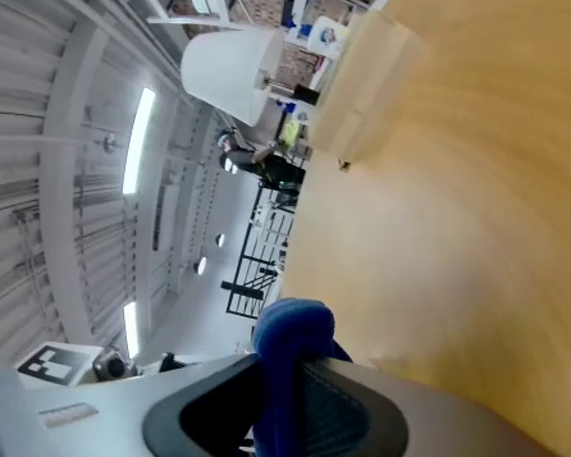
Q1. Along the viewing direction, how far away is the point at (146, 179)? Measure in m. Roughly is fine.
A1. 2.82 meters

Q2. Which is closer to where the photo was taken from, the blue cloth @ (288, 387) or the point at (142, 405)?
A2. the point at (142, 405)

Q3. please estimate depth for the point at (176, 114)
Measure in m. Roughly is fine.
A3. 2.87 meters

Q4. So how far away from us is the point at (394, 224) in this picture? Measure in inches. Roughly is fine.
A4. 7 inches

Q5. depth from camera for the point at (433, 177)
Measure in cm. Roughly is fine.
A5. 15 centimeters

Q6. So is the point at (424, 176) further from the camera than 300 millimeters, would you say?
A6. no

